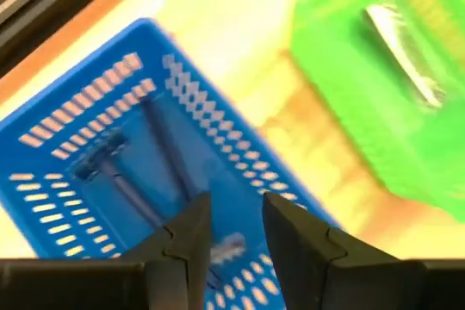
Would panning the wrist camera slightly right bring the blue basket @ (77, 222) nearer the image centre?
no
Suppose the image is cut down the middle and the two halves trade places. Would the part of the green basket @ (420, 143) then sit in the right-hand half?
no
